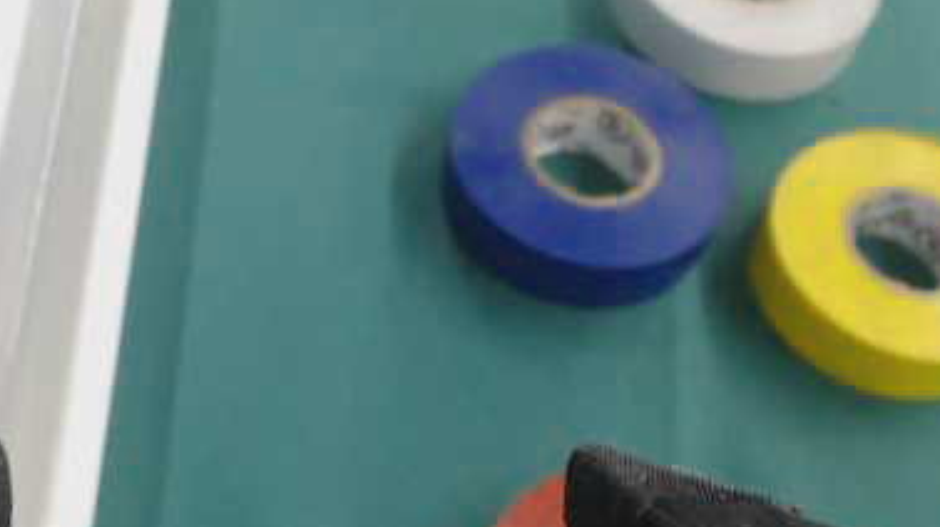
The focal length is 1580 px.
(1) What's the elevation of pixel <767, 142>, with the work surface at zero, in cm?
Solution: 0 centimeters
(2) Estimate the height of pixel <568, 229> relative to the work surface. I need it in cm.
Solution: 2 centimeters
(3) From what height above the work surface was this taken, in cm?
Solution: 32 centimeters
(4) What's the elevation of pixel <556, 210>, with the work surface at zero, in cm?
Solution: 2 centimeters
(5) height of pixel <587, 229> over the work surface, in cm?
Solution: 2 centimeters
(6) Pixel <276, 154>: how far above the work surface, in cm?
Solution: 0 centimeters
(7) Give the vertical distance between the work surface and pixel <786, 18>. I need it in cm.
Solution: 2 centimeters
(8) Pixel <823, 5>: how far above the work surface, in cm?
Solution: 2 centimeters
